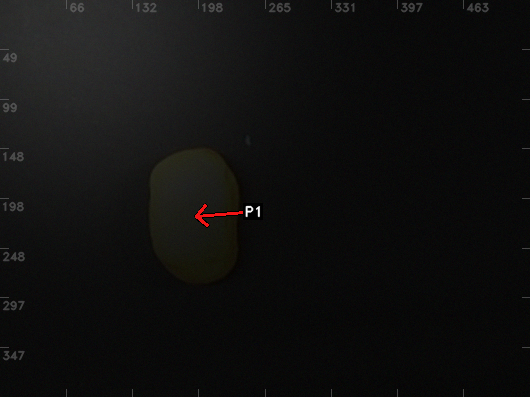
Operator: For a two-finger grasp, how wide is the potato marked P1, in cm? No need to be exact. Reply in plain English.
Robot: Around 6 cm across.
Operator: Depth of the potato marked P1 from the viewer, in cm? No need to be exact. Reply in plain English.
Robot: Estimated at 50 cm.
